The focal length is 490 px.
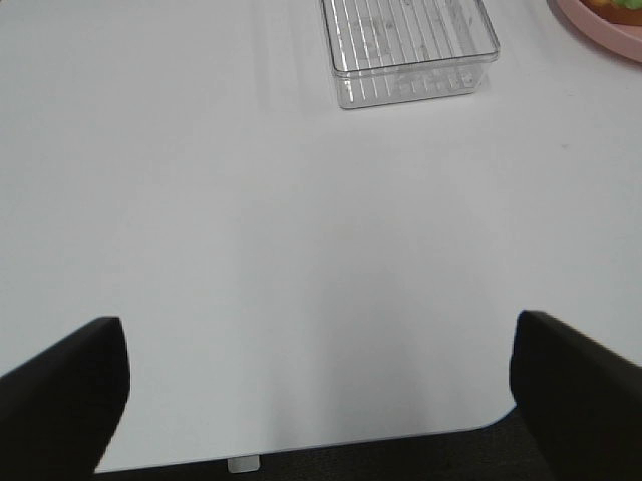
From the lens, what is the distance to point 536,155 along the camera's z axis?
1.320 ft

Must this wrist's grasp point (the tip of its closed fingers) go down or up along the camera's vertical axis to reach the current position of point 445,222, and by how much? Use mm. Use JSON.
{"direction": "up", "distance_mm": 28}

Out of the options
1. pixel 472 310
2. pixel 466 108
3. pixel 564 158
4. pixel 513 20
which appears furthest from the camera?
pixel 513 20

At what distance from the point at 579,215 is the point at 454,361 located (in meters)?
0.15

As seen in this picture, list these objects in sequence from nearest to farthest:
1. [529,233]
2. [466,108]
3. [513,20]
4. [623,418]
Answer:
[623,418] → [529,233] → [466,108] → [513,20]

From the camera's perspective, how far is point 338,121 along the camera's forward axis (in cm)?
42.6

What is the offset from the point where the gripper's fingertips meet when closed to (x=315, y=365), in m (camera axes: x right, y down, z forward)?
(-0.002, 0.067, 0.211)

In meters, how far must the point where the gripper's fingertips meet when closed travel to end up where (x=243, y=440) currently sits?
0.23

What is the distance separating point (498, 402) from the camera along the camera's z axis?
0.32 metres

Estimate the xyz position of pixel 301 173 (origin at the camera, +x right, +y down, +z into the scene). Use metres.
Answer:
(-0.014, -0.036, 0.402)

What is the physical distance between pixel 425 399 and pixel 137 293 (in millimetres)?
213

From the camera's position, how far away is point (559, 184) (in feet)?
1.28

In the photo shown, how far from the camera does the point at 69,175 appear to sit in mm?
408

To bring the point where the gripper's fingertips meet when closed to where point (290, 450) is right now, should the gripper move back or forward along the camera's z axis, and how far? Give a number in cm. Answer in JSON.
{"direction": "forward", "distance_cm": 19.4}

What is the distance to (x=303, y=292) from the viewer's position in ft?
1.17

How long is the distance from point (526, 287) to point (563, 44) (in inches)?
9.61

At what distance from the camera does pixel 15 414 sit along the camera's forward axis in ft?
0.26

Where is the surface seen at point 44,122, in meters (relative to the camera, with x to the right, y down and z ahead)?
(-0.238, -0.083, 0.434)

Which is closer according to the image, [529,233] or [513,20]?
[529,233]

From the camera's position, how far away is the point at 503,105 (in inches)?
16.82

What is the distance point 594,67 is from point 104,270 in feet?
1.46

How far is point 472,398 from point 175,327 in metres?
0.20

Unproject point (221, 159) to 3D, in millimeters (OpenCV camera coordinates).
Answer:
(-81, -49, 411)

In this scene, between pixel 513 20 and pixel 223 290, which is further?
pixel 513 20

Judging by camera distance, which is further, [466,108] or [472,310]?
[466,108]

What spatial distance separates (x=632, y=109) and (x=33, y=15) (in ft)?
1.85

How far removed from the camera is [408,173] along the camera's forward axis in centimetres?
39.9
